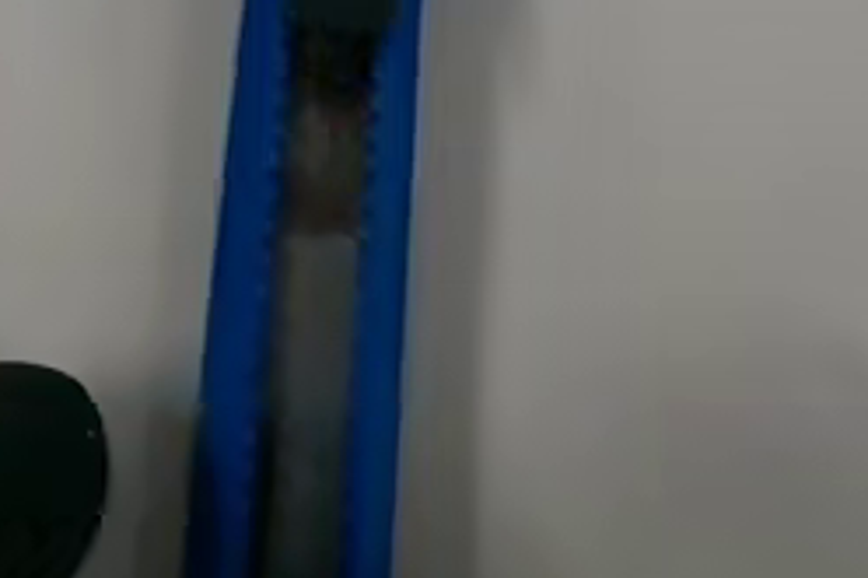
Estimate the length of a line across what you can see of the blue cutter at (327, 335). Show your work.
Real span ≈ 1.5 cm
Edges: (208, 327), (400, 340)
Apparent span = √((400 − 208)² + (340 − 327)²) = 192 px
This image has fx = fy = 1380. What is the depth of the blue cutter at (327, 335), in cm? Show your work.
Distance from the camera = focal length × real span ÷ apparent span = 1380 × 1.5 ÷ 192 = 10.8 cm
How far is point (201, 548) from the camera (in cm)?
10.2
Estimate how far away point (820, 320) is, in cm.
11.2
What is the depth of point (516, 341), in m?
0.111
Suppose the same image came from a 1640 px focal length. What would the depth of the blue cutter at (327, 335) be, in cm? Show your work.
Distance from the camera = focal length × real span ÷ apparent span = 1640 × 1.5 ÷ 192 = 12.8 cm
